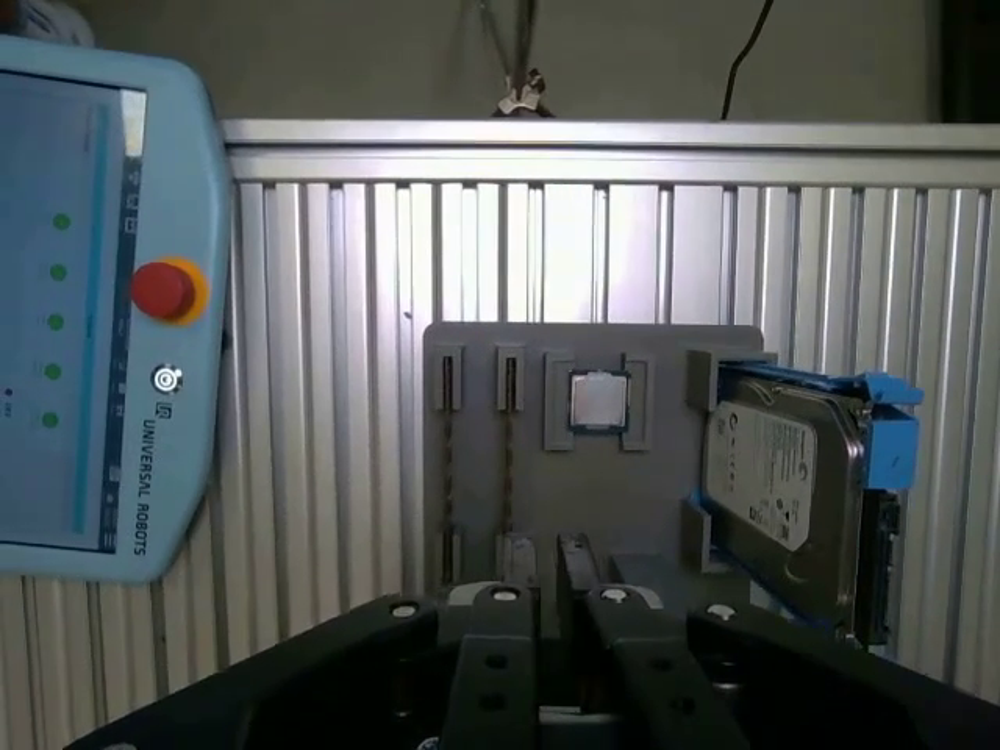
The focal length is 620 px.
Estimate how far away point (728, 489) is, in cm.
33.9
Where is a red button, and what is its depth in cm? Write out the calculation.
Location: (161, 285)
Opposite edges: (163, 263), (163, 319)
Span in pixels = 319 − 263 = 56 px
Physical span ≈ 2.9 cm
Depth = focal length × physical span ÷ span in pixels = 620 × 2.9 ÷ 56 = 32.1 cm
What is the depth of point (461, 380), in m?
0.37
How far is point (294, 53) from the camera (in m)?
1.12
